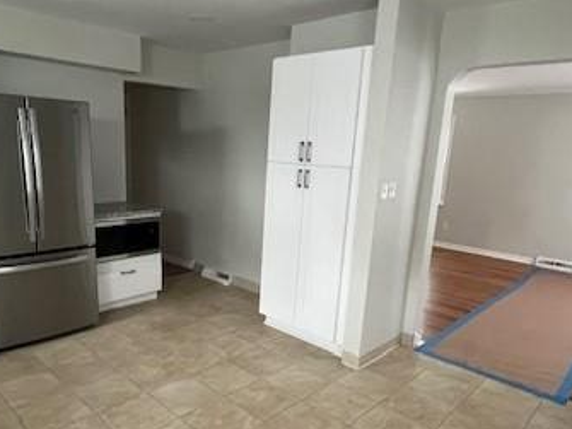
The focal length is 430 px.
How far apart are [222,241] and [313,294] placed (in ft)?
6.14

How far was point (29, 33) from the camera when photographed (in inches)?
132

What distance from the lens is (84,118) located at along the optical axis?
10.3 feet

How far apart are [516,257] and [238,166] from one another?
4.69 meters

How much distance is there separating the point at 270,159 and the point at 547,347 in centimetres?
275

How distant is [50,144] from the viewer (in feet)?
9.75

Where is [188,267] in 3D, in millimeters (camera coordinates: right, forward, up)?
(-1242, 5313, -675)

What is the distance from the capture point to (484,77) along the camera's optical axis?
17.9 ft

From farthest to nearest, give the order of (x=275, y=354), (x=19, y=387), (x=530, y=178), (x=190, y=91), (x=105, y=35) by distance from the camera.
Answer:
(x=530, y=178) > (x=190, y=91) > (x=105, y=35) > (x=275, y=354) > (x=19, y=387)

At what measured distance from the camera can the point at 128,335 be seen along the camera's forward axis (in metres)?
3.30

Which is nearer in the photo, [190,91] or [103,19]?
[103,19]

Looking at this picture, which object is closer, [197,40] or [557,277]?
[197,40]

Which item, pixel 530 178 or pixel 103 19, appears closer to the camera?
pixel 103 19

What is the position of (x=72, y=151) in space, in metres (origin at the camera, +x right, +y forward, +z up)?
(-1.58, 3.10, 0.46)

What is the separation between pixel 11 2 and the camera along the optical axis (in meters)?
3.16

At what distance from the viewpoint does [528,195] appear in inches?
267

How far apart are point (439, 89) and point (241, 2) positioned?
5.03 feet

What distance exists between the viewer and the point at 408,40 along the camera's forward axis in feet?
9.67

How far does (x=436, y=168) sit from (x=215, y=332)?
7.03 feet

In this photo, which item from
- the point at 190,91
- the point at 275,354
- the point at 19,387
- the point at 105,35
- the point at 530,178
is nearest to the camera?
the point at 19,387

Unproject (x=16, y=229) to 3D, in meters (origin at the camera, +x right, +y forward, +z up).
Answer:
(-1.88, 2.86, -0.11)

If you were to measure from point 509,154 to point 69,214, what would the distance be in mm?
6300

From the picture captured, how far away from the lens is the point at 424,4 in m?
3.04
